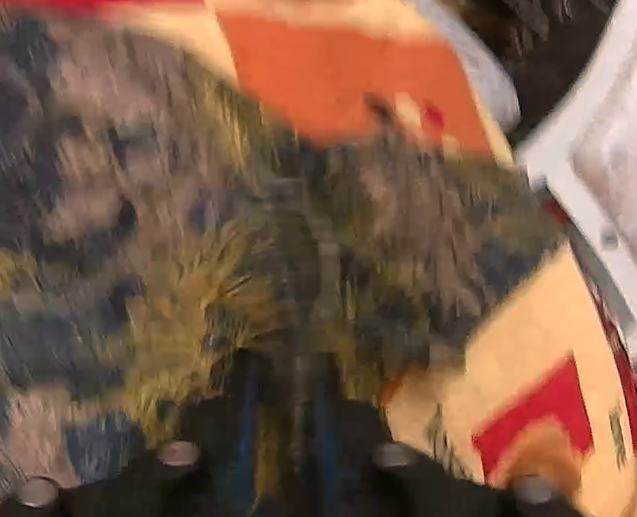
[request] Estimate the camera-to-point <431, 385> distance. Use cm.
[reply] Somewhere near 26.5 cm.
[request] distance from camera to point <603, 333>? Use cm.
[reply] I'd estimate 39.1 cm.
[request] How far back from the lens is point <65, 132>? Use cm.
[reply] Maybe 14.8 cm.
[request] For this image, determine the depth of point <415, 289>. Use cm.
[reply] Depth: 22.2 cm.
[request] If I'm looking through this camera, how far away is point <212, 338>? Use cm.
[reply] It's roughly 16.6 cm from the lens.
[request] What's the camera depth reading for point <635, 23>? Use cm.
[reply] Point <635, 23> sits about 43.2 cm away.
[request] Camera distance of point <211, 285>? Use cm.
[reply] About 17.0 cm from the camera.
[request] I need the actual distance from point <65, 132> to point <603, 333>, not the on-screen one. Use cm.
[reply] They're about 46.5 cm apart.
